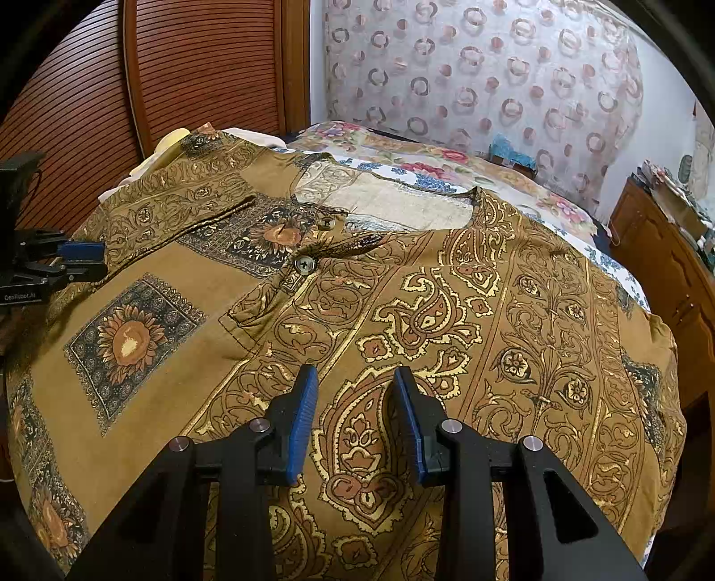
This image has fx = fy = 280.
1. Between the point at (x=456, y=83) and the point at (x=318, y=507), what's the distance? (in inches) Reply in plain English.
It's about 82.1 in.
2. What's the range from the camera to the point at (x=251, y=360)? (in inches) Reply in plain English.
5.7 in from the camera.
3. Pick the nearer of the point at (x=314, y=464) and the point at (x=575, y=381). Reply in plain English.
The point at (x=314, y=464) is the nearer one.
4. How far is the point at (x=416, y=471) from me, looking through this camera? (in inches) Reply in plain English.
Estimated at 2.7 in.
